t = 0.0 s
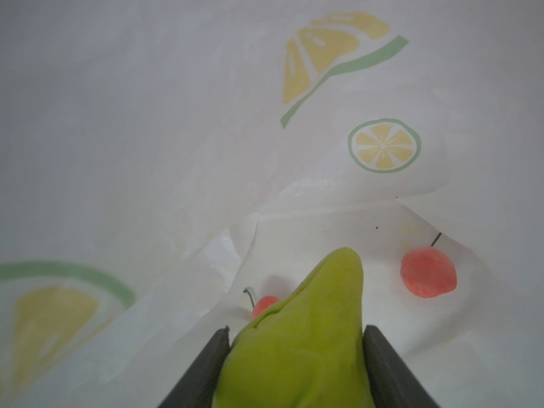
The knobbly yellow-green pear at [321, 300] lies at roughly 8 centimeters from the camera.
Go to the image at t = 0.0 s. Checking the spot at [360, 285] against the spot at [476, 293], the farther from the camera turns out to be the spot at [476, 293].
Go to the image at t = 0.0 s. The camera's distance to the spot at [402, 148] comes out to 24 centimeters.
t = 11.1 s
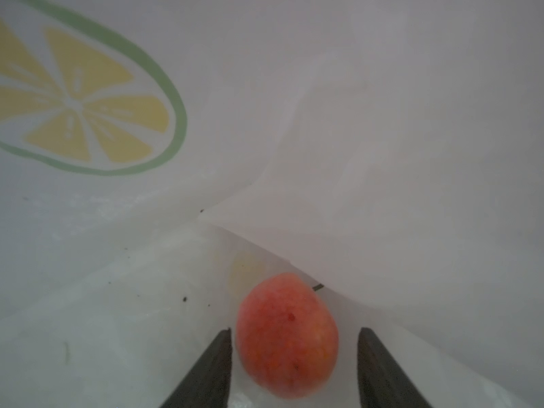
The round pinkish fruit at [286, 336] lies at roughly 10 centimeters from the camera.
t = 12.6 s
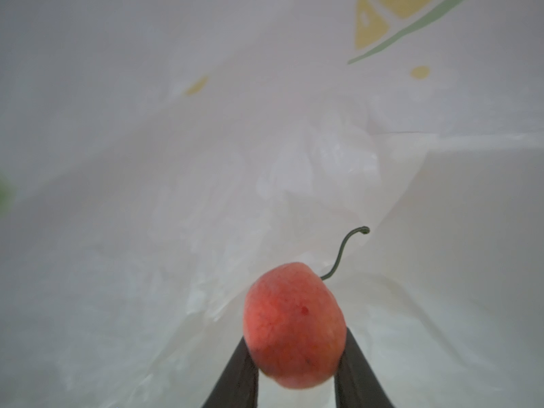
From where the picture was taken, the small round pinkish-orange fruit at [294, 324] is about 7 centimeters away.
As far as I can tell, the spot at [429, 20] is 24 centimeters from the camera.
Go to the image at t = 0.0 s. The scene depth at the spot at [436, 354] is 18 centimeters.
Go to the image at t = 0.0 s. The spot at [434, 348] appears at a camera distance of 18 centimeters.
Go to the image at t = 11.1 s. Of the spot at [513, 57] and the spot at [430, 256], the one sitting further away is the spot at [513, 57].
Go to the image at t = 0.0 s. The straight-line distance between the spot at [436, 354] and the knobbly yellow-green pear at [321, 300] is 17 centimeters.
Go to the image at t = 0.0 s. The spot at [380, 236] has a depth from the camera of 22 centimeters.
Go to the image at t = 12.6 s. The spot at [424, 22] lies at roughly 24 centimeters from the camera.
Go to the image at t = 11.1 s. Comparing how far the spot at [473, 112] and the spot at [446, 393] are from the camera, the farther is the spot at [473, 112].
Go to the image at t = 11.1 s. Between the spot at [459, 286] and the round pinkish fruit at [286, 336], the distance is 13 centimeters.
